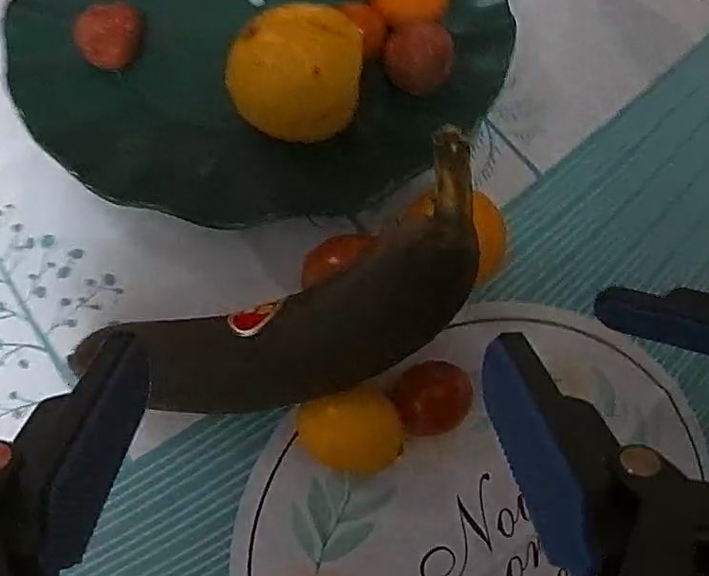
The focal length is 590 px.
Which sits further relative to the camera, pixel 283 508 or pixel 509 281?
pixel 509 281

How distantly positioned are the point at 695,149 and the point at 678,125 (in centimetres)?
1.6

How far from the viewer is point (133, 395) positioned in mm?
108

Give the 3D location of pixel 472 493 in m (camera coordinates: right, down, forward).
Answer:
(0.045, 0.080, 0.212)

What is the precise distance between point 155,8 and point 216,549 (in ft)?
0.807

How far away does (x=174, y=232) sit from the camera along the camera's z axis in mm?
227

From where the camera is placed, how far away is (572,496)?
7.8cm

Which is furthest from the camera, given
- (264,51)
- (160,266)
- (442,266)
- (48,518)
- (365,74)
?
(365,74)

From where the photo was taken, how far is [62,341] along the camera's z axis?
209 mm

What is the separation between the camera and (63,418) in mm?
87

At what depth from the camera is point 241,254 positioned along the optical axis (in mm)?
228

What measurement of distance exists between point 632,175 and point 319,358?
183 millimetres

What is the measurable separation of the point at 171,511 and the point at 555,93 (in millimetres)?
254

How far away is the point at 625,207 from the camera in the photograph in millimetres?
253

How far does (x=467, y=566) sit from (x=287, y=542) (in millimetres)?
68

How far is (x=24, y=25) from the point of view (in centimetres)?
22.0

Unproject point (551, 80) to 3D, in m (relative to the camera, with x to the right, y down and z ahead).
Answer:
(0.102, -0.101, 0.270)

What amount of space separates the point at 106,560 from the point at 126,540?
12 mm

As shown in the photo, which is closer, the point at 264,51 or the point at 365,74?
the point at 264,51

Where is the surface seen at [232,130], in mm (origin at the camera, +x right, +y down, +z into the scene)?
(-52, -66, 236)

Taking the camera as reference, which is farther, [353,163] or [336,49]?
[353,163]

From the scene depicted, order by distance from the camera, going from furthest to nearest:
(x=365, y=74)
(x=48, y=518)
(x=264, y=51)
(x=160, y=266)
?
(x=365, y=74) > (x=160, y=266) > (x=264, y=51) > (x=48, y=518)

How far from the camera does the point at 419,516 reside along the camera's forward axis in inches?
8.16
